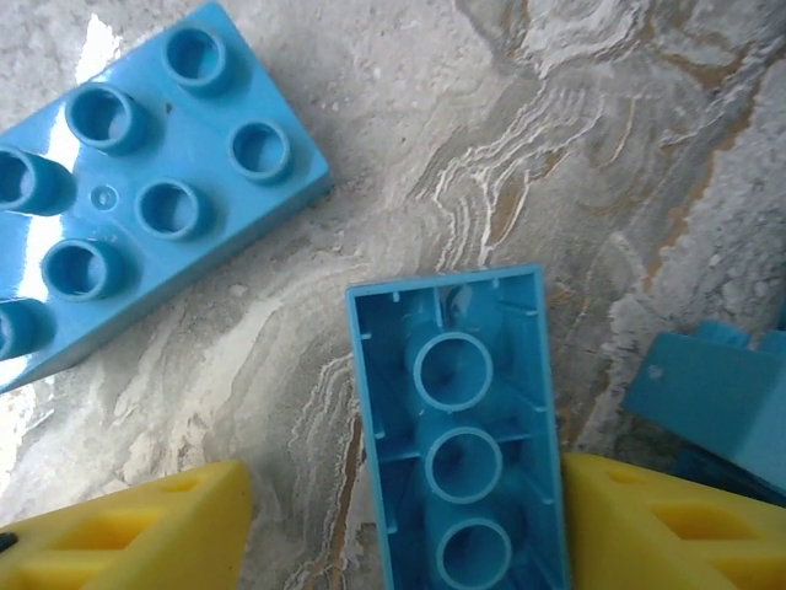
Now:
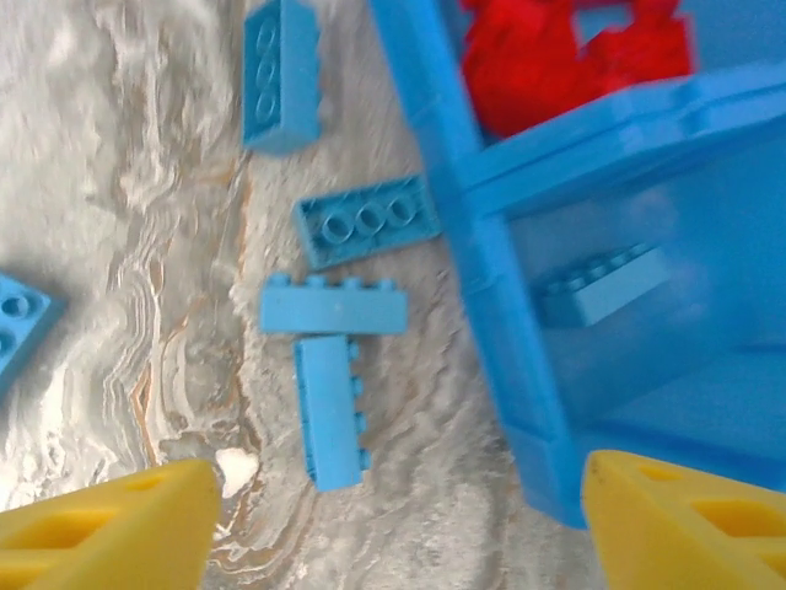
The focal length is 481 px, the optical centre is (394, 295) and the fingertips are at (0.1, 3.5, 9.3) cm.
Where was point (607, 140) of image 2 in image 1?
out of view
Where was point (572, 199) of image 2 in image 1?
out of view
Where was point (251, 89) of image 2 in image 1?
out of view
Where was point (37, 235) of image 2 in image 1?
[343, 29]
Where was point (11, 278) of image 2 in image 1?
[276, 88]
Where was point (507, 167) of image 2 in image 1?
out of view
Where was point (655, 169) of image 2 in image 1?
out of view
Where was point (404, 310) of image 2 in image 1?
out of view
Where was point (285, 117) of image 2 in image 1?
out of view
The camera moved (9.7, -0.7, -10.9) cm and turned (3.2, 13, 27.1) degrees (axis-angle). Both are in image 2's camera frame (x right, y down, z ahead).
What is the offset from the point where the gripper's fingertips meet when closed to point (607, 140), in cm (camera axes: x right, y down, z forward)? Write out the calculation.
In image 1: out of view, so can't triangulate
Depth by eye ≈ 16.6 cm
Right of the camera = (x - centre x) × depth / focal length = (607 - 394) × 16.6 / 481 = 7.4 cm
Down from the camera = (y - centre y) × depth / focal length = (140 - 295) × 16.6 / 481 = -5.3 cm
From the fingertips = (right, down, depth) - fingertips = (7.4, -5.3, 16.6) - (0.1, 3.5, 9.3) = (7.3, -8.8, 7.3) cm
Between the fingers? no
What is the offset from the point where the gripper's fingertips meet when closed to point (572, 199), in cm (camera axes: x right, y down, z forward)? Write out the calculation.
In image 1: out of view, so can't triangulate
Depth by eye ≈ 26.1 cm
Right of the camera = (x - centre x) × depth / focal length = (572 - 394) × 26.1 / 481 = 9.7 cm
Down from the camera = (y - centre y) × depth / focal length = (199 - 295) × 26.1 / 481 = -5.2 cm
From the fingertips = (right, down, depth) - fingertips = (9.7, -5.2, 26.1) - (0.1, 3.5, 9.3) = (9.6, -8.7, 16.8) cm
Between the fingers? no
